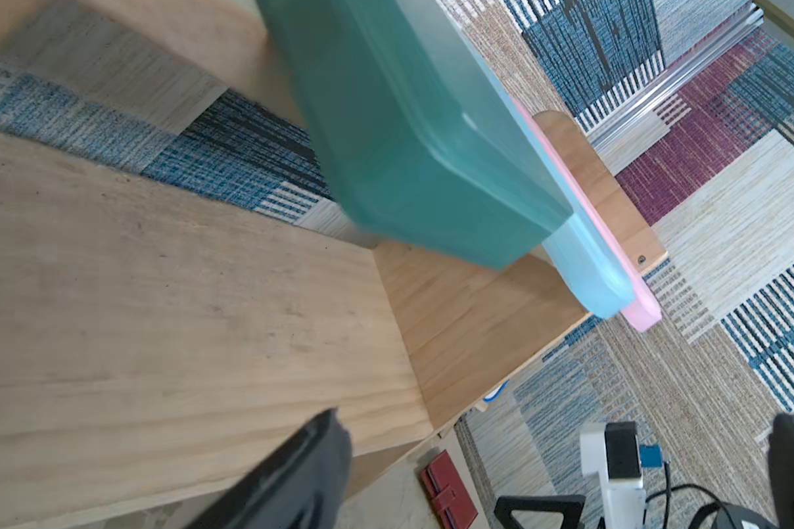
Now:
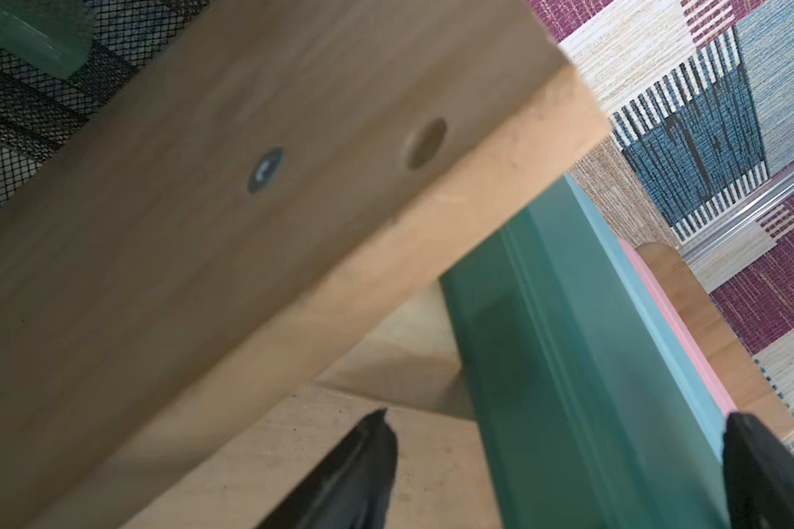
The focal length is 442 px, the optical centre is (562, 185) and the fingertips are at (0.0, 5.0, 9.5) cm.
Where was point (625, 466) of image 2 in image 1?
[418, 64]
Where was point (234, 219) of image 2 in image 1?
out of view
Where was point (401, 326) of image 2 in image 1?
out of view
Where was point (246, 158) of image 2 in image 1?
out of view
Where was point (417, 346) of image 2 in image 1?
out of view
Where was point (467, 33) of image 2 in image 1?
out of view
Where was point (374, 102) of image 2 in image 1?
out of view
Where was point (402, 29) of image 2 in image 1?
out of view
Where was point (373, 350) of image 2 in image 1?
out of view
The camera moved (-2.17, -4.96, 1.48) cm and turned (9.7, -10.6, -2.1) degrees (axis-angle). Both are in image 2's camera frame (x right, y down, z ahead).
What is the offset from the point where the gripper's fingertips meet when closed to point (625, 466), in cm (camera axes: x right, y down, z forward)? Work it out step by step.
Match in image 1: (418, 64)
Lens distortion: small, but non-square pixels can throw off triangulation
Depth ≈ 7.5 cm
Right of the camera ≈ 1.1 cm
Down from the camera ≈ 4.5 cm
Offset = (right, down, depth) − fingertips = (1.1, 4.5, 7.5) − (0.0, 5.0, 9.5) = (1.1, -0.5, -2.0) cm
Between the fingers? maybe
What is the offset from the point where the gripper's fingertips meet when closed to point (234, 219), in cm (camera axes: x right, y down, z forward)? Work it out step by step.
Match in image 1: out of view, so can't triangulate
Depth ≈ 8.4 cm
Right of the camera = (x − centre x) × depth ÷ focal length = (234 − 562) × 8.4 ÷ 442 = -6.2 cm
Down from the camera = (y − centre y) × depth ÷ focal length = (219 − 185) × 8.4 ÷ 442 = 0.6 cm
Offset = (right, down, depth) − fingertips = (-6.2, 0.6, 8.4) − (0.0, 5.0, 9.5) = (-6.2, -4.4, -1.1) cm
Between the fingers? no
